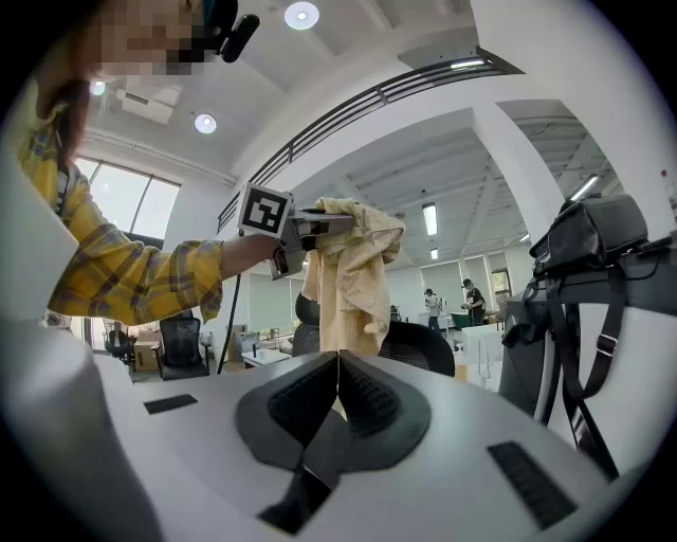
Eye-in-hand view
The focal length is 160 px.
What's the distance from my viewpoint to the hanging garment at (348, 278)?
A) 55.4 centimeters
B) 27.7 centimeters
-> B
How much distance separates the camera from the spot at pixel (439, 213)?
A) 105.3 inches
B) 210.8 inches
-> A
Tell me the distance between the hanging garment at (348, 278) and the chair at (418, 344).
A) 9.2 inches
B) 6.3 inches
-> B
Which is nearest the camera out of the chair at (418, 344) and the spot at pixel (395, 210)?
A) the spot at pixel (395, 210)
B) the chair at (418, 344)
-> B
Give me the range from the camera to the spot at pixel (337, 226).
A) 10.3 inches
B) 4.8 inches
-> A
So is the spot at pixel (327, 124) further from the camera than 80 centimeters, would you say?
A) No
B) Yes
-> B
